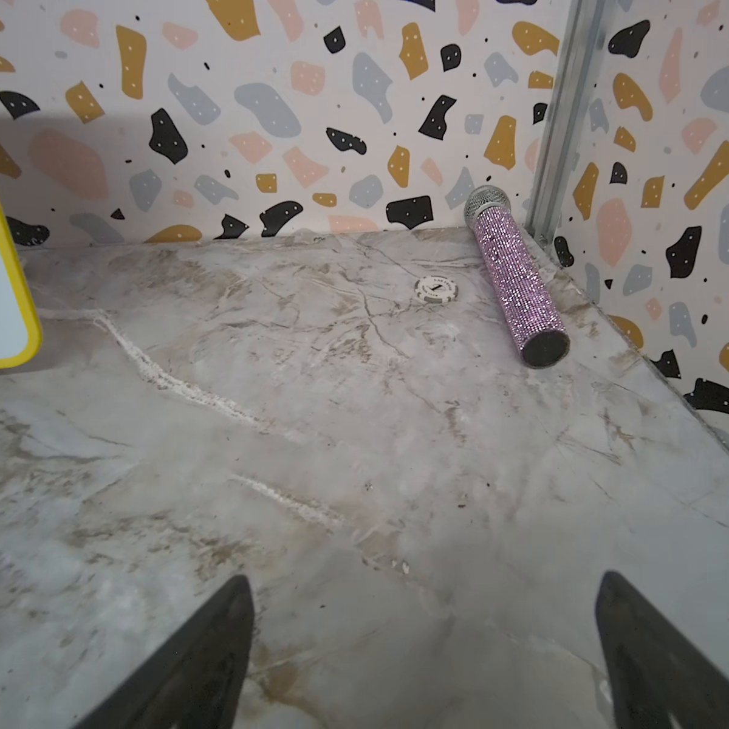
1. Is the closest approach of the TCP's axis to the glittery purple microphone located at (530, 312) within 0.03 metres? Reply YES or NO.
NO.
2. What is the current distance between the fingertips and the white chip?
Approx. 0.297 metres.
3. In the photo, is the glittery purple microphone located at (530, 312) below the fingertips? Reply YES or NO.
NO.
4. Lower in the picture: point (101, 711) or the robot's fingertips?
Point (101, 711).
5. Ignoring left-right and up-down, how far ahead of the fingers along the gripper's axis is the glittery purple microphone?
Approx. 0.218 metres.
